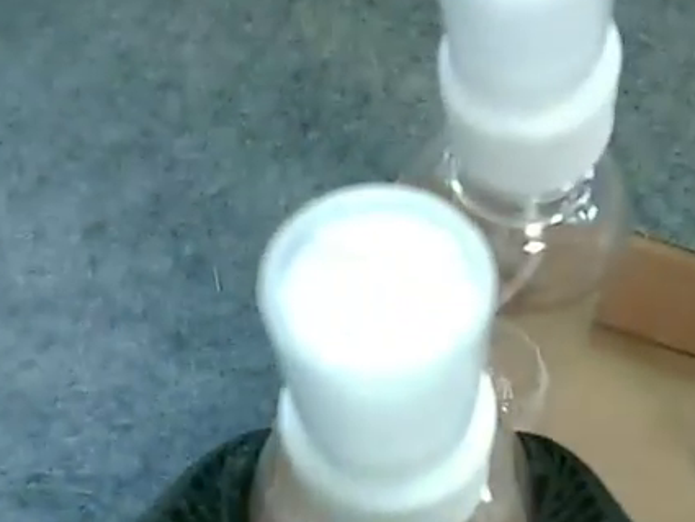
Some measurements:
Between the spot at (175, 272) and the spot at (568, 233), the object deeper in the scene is the spot at (175, 272).
